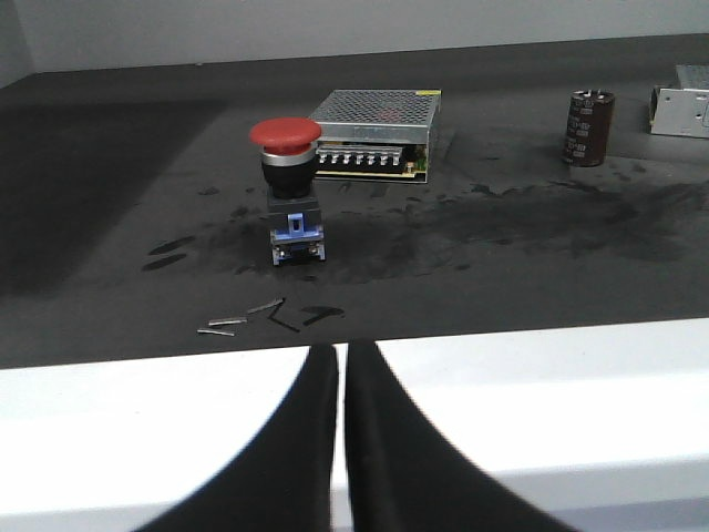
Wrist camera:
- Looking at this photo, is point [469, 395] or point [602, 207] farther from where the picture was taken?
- Point [602, 207].
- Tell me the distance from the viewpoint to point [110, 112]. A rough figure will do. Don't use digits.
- Twenty-five inches.
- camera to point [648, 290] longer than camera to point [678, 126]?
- Nope.
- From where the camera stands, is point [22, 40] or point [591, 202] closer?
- Point [591, 202].
